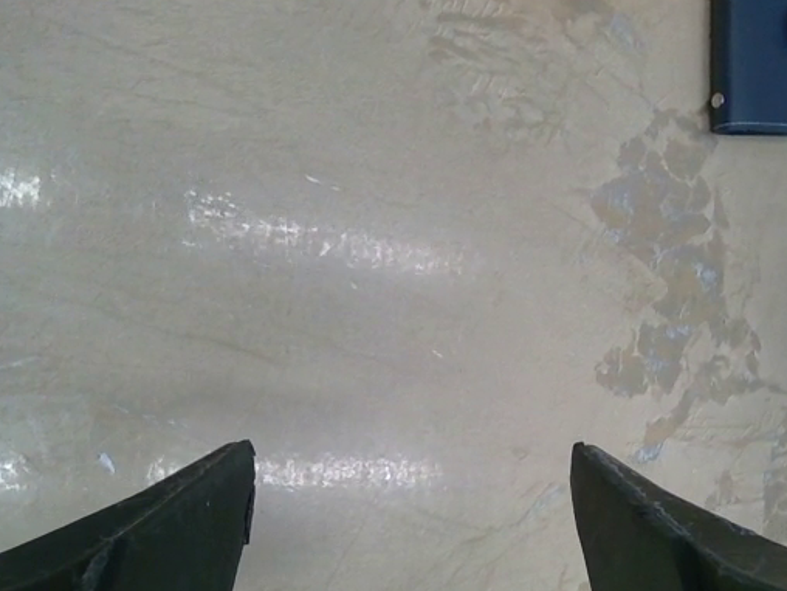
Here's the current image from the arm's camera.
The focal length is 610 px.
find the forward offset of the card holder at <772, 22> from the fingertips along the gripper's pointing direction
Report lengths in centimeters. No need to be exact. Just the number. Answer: 24
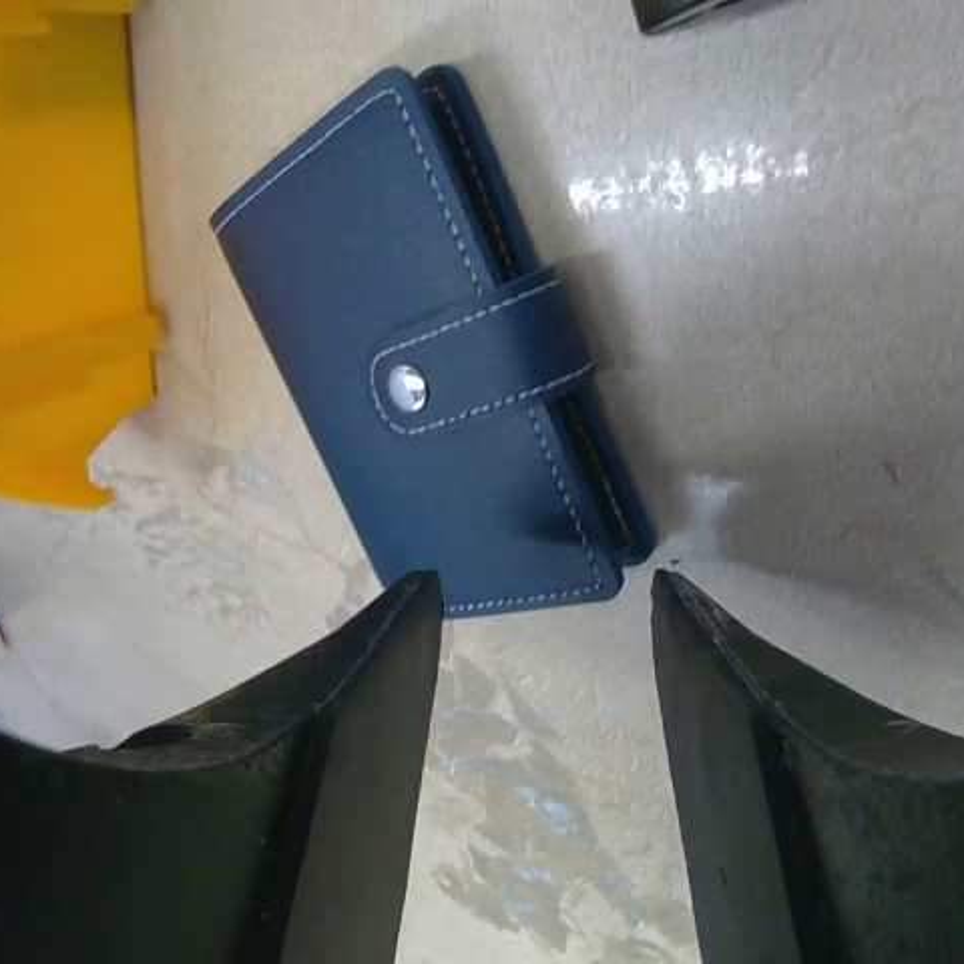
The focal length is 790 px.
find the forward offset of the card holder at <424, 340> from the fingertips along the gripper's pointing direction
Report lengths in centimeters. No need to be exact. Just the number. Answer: 4
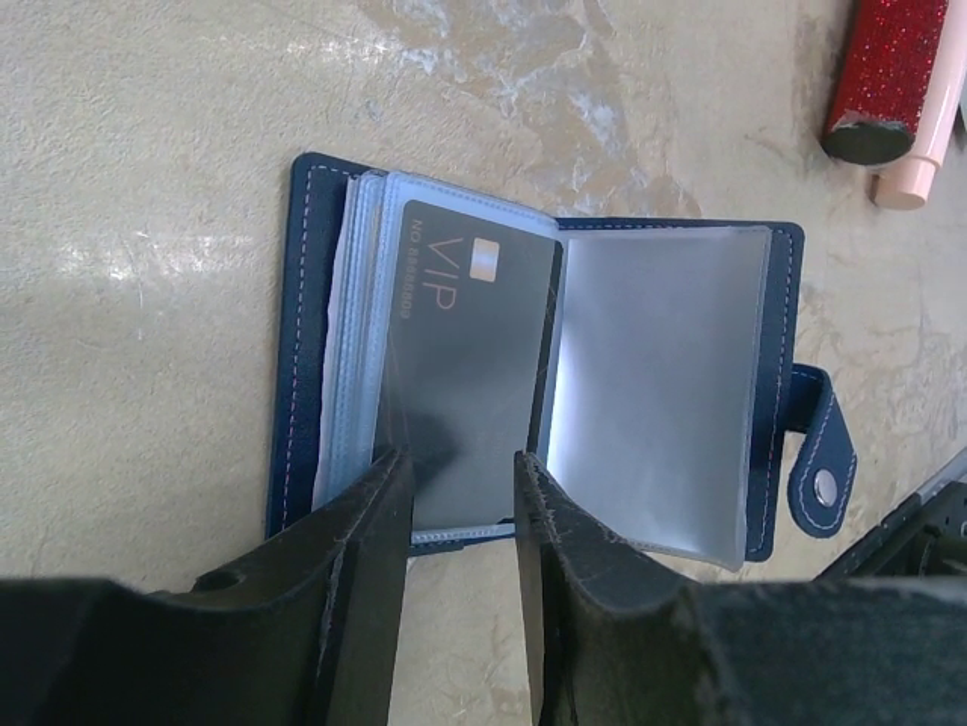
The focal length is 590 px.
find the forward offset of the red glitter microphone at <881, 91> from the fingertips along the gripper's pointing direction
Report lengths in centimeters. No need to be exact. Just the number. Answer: 20
